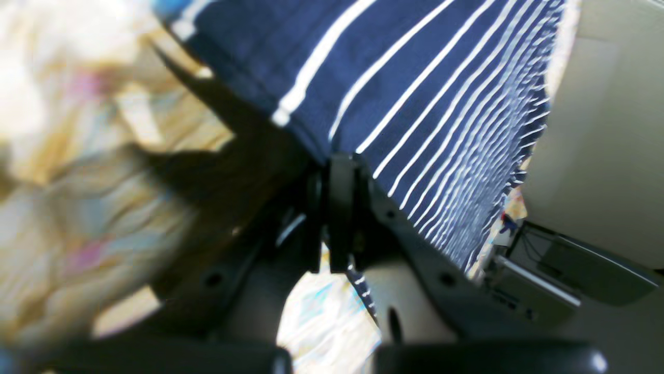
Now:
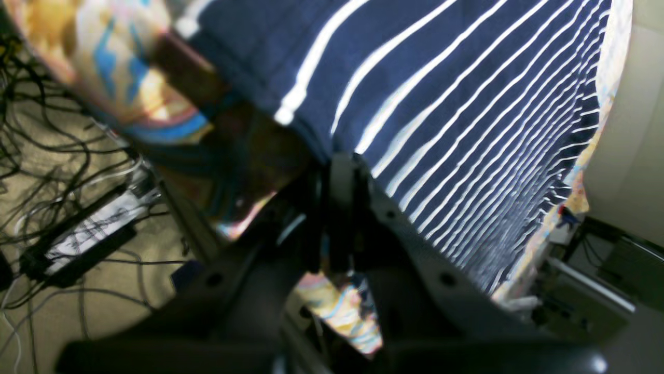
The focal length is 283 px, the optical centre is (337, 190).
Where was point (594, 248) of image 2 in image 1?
[533, 244]
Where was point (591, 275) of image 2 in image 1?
[532, 270]
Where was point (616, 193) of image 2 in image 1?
[550, 199]
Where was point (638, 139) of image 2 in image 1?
[568, 151]
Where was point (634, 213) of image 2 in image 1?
[567, 217]
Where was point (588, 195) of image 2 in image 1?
[525, 202]
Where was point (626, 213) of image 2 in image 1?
[560, 217]
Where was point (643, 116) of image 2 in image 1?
[571, 130]
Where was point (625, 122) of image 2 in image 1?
[556, 135]
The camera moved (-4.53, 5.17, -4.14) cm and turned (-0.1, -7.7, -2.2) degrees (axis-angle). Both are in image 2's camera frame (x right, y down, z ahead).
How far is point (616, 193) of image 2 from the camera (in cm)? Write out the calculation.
In image 1: (550, 199)
Lens distortion: small
Corrected for the turn = (550, 199) rotated by (0.1, 7.7, 2.2) degrees = (616, 210)
Parallax in y = 210 - 193 = 17 px
Pixels from centre = 210 - 190 = 20 px
Depth = (focal length × move down - pixels from centre × move ahead) / parallax = (283 × 5.17 - 20 × (-4.14)) / 17 = (1463.11 - (-82.8)) / 17 = 1545.91 / 17 = 90.9 cm
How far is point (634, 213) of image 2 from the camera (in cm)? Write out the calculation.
In image 1: (567, 217)
Lens distortion: small
Corrected for the turn = (567, 217) rotated by (0.1, 7.7, 2.2) degrees = (637, 231)
Parallax in y = 231 - 213 = 18 px
Pixels from centre = 231 - 190 = 41 px
Depth = (focal length × move down - pixels from centre × move ahead) / parallax = (283 × 5.17 - 41 × (-4.14)) / 18 = (1463.11 - (-169.74)) / 18 = 1632.85 / 18 = 90.7 cm
